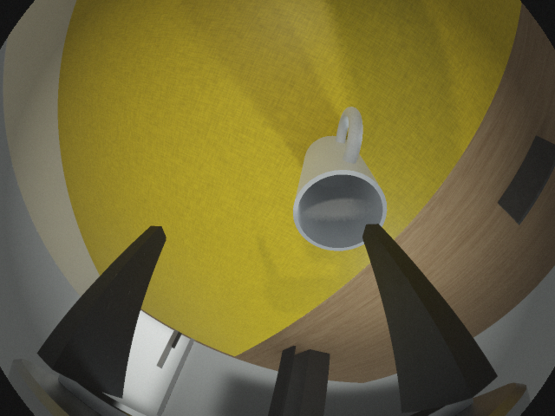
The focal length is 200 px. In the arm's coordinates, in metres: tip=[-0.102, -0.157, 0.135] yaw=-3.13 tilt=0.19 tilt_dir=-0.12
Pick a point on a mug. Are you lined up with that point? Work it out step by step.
Mug: at (337, 197)
Spot straight below the gripper: (295, 149)
Error right in the image: about 0.052 m
Error up in the image: about -0.043 m
Image right, in the arm's axes = (cos(yaw), sin(yaw)) = (cos(-3.13), sin(-3.13)) = (-1.000, -0.012)
Image up, in the arm's axes = (-sin(yaw), cos(yaw)) = (0.012, -1.000)
Move = error right * image right + error up * image up = 0.052 * (-1.000, -0.012) + (-0.043) * (0.012, -1.000) = (-0.053, 0.042) m
Target = tip + move = (-0.102, -0.157) + (-0.053, 0.042) = (-0.155, -0.115) m
Distance to move = sqrt((-0.053)^2 + 0.042^2) = 0.068 m
Lined up (within 0.02 m)? 0.068 >= 0.02, so no
